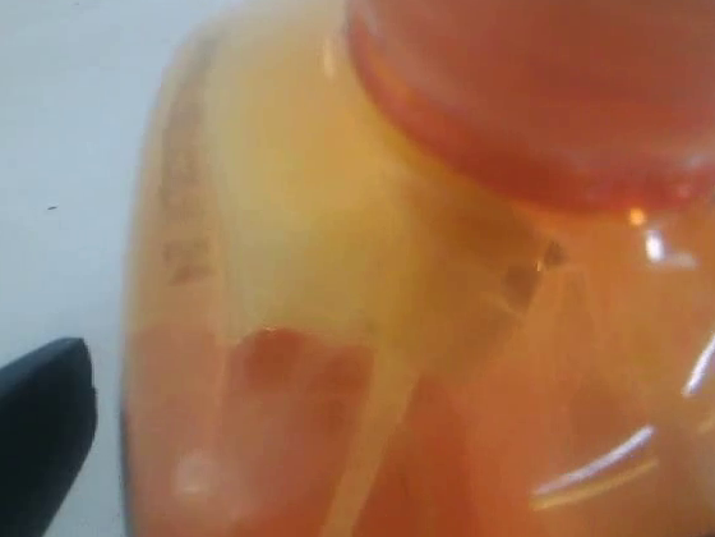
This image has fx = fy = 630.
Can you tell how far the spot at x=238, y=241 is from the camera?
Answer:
Somewhere near 0.29 m.
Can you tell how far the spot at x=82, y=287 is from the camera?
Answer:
Somewhere near 0.28 m.
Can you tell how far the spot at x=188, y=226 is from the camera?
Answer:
Somewhere near 0.29 m.
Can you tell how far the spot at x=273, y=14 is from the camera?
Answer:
Somewhere near 0.39 m.
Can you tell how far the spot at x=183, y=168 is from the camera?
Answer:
Somewhere near 0.31 m.
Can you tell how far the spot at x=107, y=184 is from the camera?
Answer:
Somewhere near 0.31 m.
